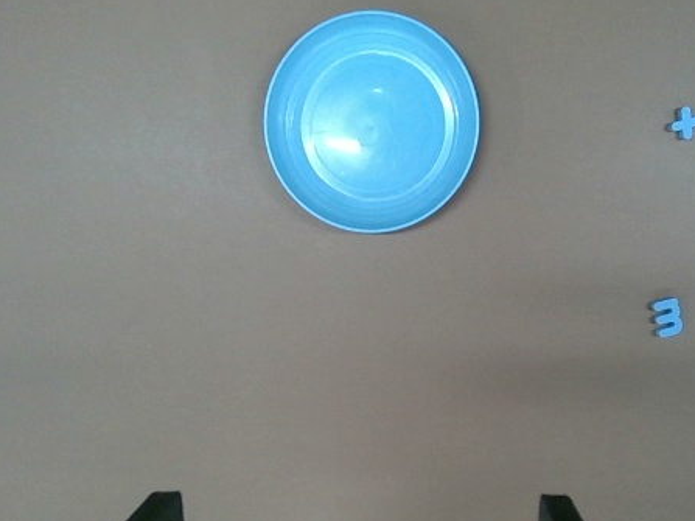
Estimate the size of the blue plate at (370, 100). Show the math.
True size ~ 19.9 cm
Edges: (371, 11), (371, 232)
Apparent size = 232 - 11 = 221 px
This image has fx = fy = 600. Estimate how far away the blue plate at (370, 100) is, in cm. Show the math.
Depth = focal length * true size / apparent size = 600 * 19.9 / 221 = 54.0 cm
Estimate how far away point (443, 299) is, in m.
0.599
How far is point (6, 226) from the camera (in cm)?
60.1
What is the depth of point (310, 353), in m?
0.611
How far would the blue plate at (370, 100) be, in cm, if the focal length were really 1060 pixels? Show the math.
Depth = focal length * true size / apparent size = 1060 * 19.9 / 221 = 95.4 cm
